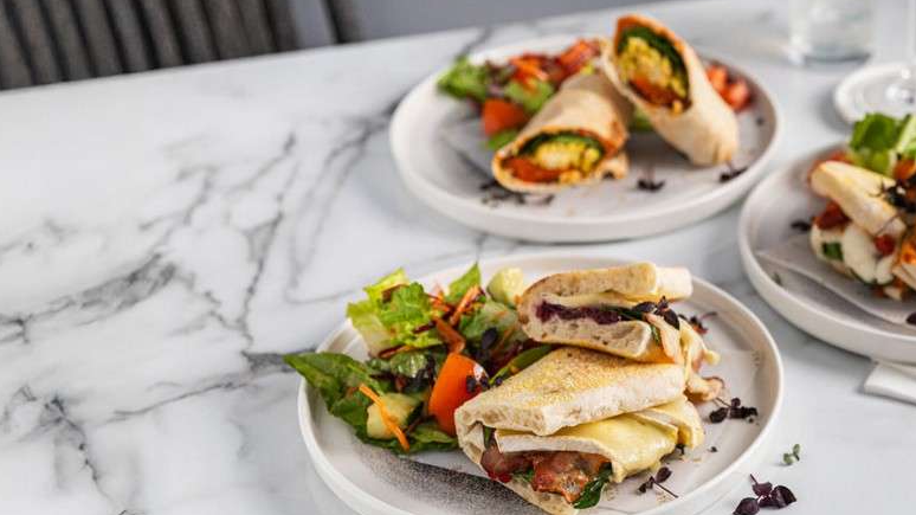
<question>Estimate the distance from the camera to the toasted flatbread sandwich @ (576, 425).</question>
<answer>1.13 meters, roughly.</answer>
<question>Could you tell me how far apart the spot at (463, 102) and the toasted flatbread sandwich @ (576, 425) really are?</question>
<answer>Straight line: 0.49 meters.</answer>
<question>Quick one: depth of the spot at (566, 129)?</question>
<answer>1.42 meters, roughly.</answer>
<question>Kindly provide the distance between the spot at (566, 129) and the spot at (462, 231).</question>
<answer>Close to 0.10 meters.</answer>
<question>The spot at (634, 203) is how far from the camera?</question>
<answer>The spot at (634, 203) sits about 1.42 meters away.</answer>
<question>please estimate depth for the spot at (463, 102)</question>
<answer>That's 1.57 meters.</answer>
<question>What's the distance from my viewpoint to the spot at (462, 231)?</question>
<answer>Approximately 1.42 meters.</answer>
